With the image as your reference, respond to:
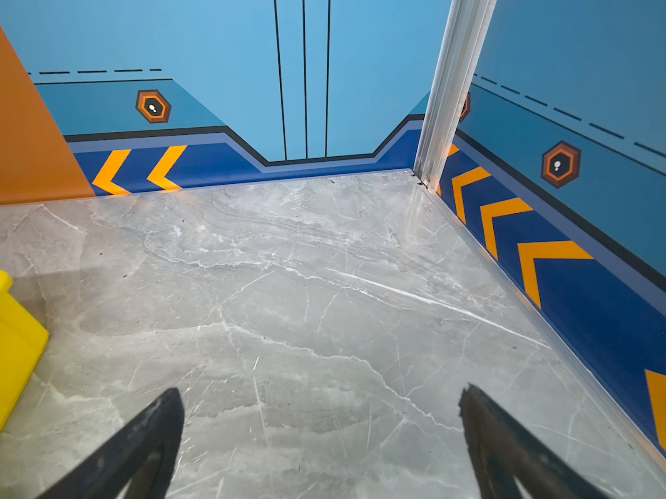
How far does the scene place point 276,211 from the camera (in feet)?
1.356

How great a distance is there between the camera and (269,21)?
36.5 cm

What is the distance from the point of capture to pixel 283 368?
252 mm

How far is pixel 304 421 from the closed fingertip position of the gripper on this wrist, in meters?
0.152

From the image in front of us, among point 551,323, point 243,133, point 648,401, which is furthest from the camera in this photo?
point 243,133

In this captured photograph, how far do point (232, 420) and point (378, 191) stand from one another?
35.9 cm

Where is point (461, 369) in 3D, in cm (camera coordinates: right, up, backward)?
(11.4, -10.0, -26.0)

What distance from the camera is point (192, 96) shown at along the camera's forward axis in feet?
1.303

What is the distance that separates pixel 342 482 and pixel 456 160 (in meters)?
0.465

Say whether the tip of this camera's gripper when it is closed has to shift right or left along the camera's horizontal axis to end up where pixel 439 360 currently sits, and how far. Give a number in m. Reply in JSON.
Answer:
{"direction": "right", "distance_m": 0.102}

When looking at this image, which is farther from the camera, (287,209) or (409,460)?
(287,209)

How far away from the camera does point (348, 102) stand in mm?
456

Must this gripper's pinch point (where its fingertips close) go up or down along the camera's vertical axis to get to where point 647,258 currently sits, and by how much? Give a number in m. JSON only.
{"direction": "up", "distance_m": 0.041}

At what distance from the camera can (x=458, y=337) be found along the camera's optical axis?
281 mm

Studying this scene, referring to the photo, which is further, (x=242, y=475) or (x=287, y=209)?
(x=287, y=209)

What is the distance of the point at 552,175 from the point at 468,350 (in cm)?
21.7

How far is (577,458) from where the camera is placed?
0.714 feet

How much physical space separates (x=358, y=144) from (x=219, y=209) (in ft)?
0.869

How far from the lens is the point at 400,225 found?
0.401 metres

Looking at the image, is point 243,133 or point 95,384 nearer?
point 95,384

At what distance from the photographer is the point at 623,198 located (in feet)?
0.884

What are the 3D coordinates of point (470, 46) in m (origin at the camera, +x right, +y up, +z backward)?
(0.199, 0.279, -0.409)

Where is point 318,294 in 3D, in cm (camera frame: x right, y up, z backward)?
(-1.7, -4.5, -31.1)

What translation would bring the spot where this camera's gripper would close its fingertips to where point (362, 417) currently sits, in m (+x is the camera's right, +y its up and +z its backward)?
(0.028, -0.077, -0.132)

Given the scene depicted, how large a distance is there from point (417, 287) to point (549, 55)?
0.926ft

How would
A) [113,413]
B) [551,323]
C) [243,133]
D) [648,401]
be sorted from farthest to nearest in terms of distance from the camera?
[243,133], [551,323], [648,401], [113,413]

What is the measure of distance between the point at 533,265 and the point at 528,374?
0.536 feet
